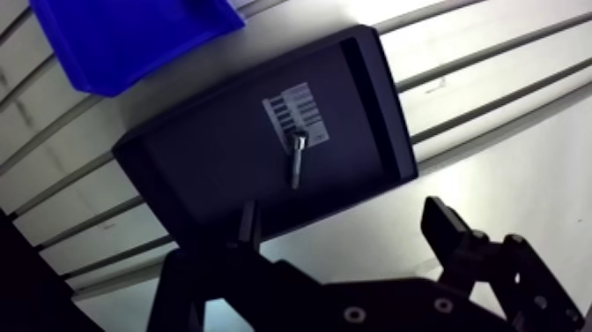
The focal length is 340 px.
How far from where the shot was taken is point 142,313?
35.0 centimetres

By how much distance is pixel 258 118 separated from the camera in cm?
25.4

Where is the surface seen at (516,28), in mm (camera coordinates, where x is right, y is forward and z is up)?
(206, 226, 124)

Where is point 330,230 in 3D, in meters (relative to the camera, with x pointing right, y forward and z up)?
(0.043, 0.303, -0.056)

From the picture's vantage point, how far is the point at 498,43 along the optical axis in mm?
241

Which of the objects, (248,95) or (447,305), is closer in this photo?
(447,305)

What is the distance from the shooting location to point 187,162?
0.268 metres

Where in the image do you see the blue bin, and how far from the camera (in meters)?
[123,36], 0.219 meters

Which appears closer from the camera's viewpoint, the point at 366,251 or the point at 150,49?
the point at 150,49

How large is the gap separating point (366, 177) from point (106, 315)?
0.349 meters

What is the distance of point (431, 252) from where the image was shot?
325mm

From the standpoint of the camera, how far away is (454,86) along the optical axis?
25.3 centimetres

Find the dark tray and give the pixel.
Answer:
(388, 115)

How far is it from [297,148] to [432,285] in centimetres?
17.3

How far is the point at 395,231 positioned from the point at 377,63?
16.7 centimetres

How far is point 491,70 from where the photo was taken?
0.246 metres

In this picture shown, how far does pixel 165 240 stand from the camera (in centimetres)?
32.0

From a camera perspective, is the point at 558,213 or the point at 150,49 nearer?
the point at 150,49

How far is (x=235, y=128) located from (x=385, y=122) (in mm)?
112

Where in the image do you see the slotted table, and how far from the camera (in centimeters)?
(493,124), 27.1 centimeters

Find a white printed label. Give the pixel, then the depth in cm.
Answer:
[295, 110], 25.2 cm
